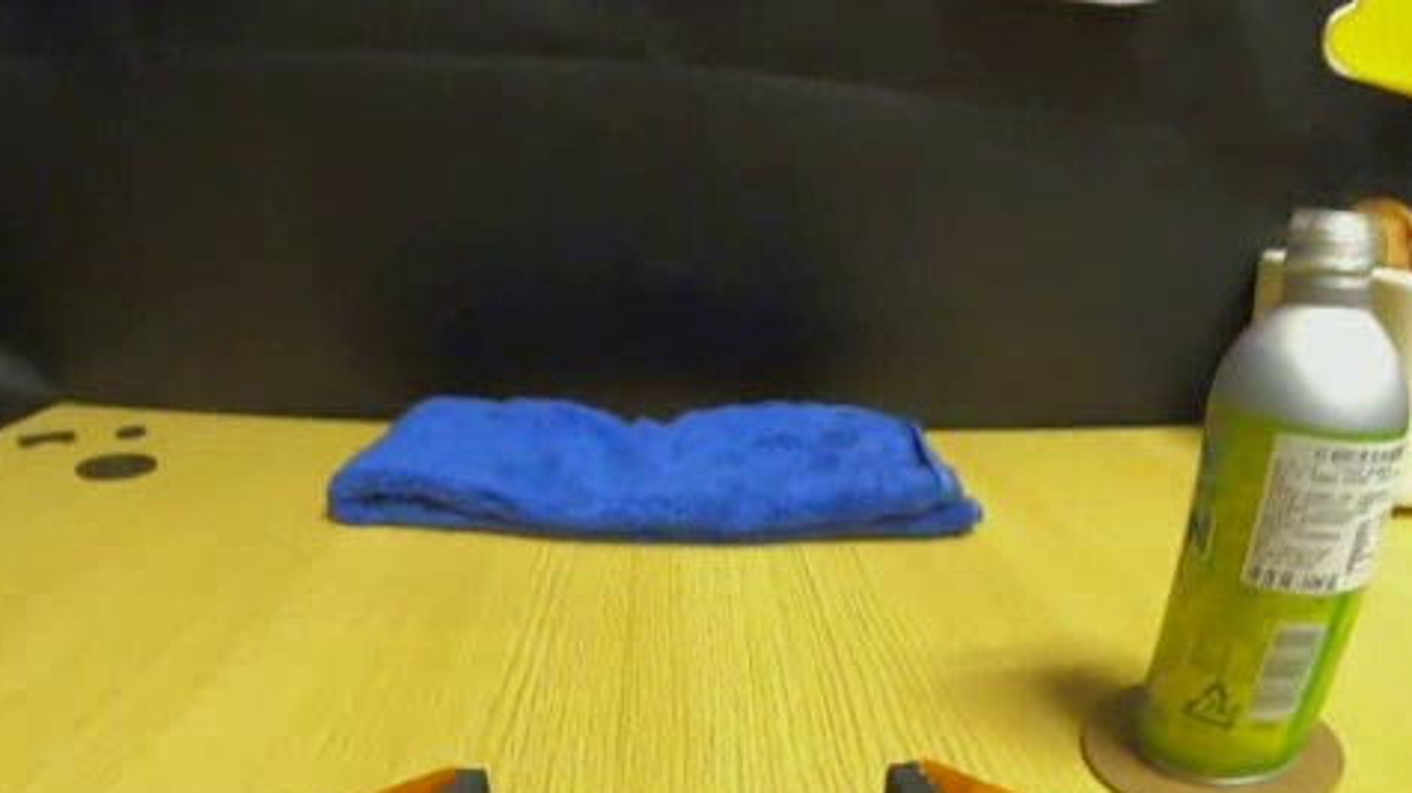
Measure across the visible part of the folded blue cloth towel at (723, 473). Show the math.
True size ≈ 33.6 cm
Edges: (343, 469), (955, 476)
Size in pixels = √((955 - 343)² + (476 - 469)²) = 612 px
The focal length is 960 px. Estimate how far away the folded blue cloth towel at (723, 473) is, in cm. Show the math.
Distance from the camera = focal length × true size / size in pixels = 960 × 33.6 / 612 = 52.7 cm
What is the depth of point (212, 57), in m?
0.542
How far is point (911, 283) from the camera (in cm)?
64.9
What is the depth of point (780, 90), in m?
0.590
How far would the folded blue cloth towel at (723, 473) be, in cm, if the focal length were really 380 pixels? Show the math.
Distance from the camera = focal length × true size / size in pixels = 380 × 33.6 / 612 = 20.9 cm
